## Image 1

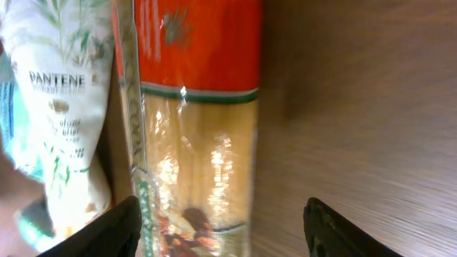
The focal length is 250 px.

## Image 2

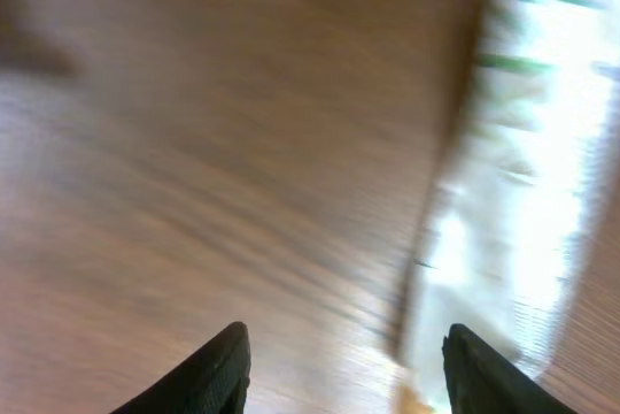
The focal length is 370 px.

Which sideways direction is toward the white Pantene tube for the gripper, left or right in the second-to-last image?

left

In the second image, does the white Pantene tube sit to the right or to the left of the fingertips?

right

